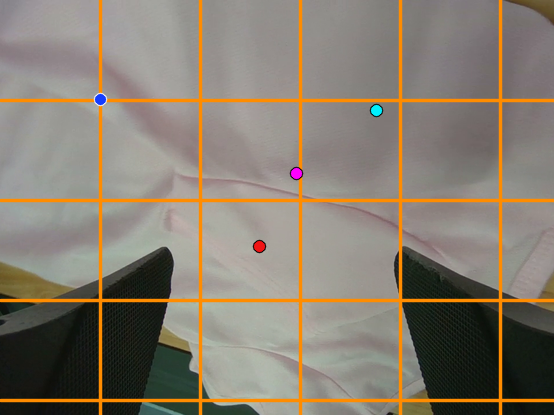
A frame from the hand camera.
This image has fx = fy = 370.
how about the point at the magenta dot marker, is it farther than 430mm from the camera No
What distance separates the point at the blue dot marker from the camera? Estimated at 243mm.
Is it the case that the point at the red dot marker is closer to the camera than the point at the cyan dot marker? No
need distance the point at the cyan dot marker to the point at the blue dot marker About 175mm, straight-line.
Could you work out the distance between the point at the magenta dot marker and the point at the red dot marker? roughly 67mm
